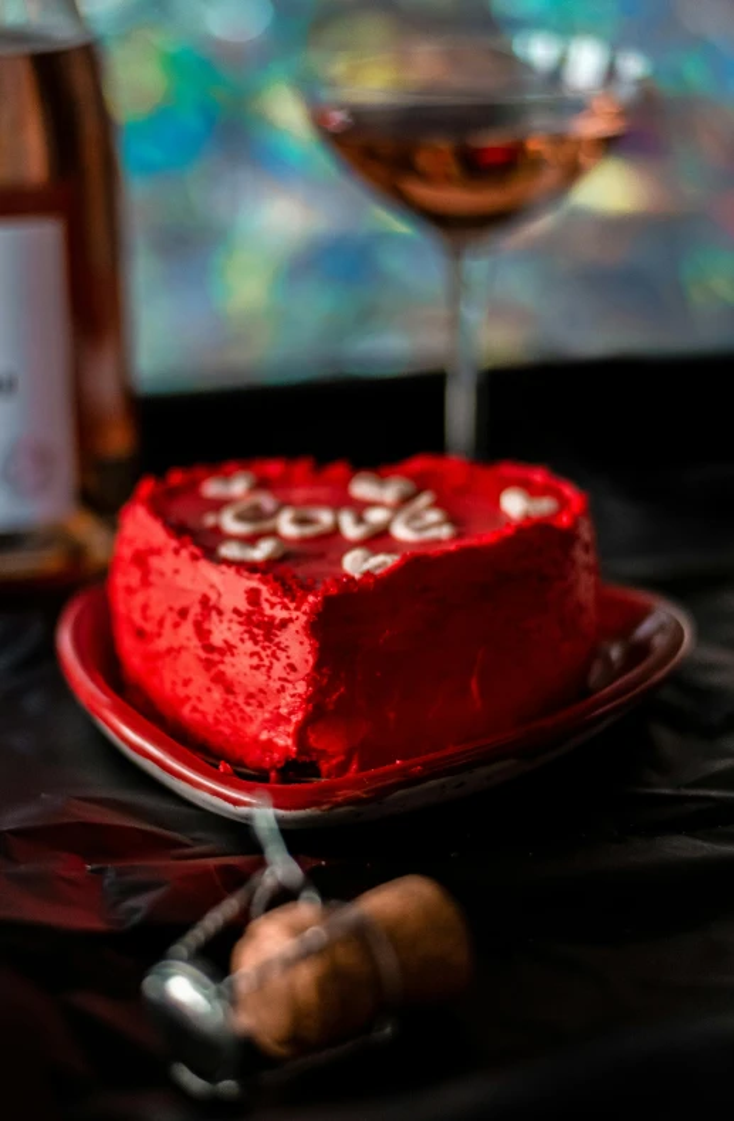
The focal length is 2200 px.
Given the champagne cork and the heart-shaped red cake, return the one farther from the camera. The heart-shaped red cake
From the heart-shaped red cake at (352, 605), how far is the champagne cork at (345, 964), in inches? 3.5 in
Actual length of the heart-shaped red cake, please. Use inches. 4.1 in
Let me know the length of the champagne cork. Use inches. 1.7 in
